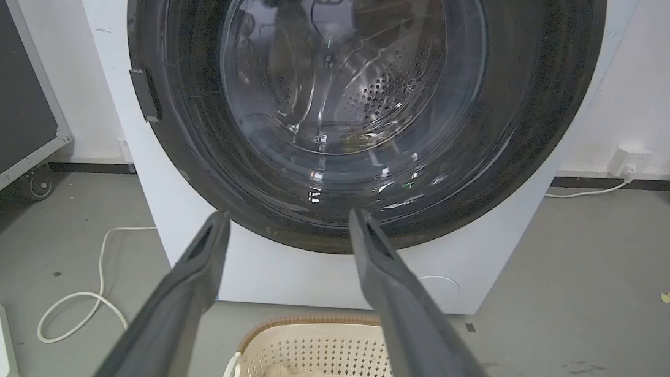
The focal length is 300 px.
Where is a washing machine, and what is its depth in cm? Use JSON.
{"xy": [317, 102], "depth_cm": 41.4}
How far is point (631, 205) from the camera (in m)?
0.890
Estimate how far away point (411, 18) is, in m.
0.341
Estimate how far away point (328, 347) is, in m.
0.483
